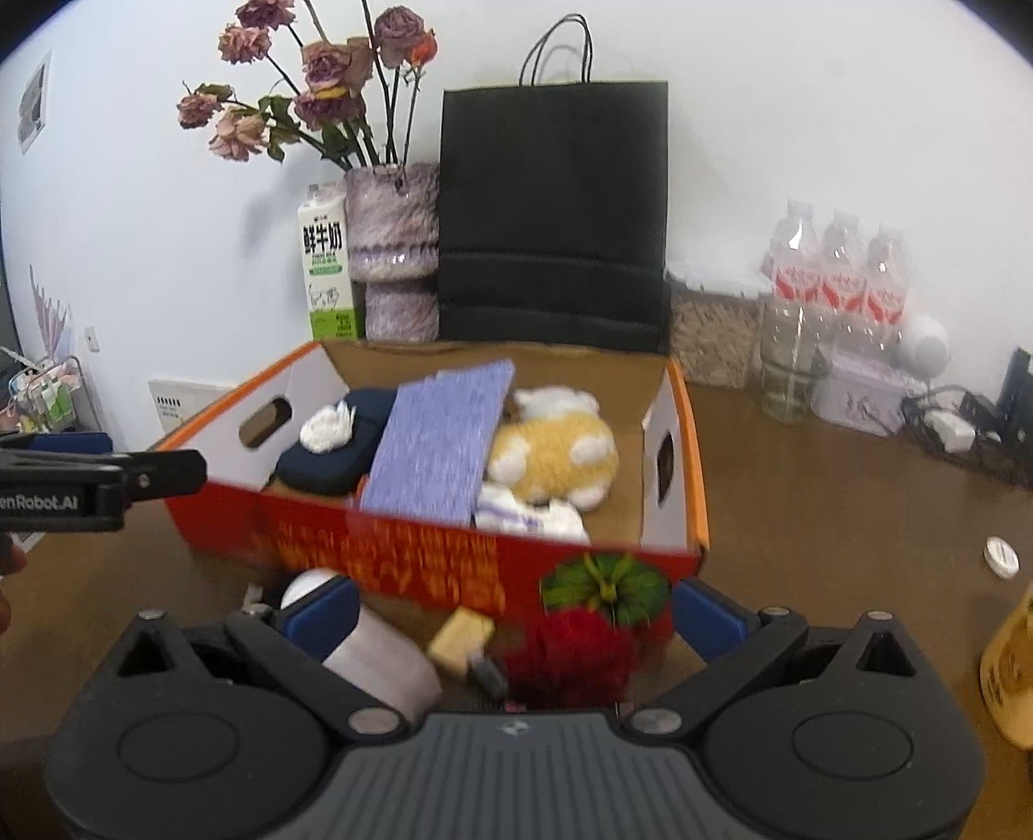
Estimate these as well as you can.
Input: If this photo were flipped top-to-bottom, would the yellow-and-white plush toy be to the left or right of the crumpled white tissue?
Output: right
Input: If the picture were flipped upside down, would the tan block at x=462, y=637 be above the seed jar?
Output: yes
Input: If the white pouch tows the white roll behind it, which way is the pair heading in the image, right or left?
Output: right
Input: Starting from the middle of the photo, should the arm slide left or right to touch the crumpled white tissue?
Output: left
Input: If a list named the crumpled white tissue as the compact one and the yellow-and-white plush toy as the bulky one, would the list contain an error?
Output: no
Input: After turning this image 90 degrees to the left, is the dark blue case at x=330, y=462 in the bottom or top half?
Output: bottom
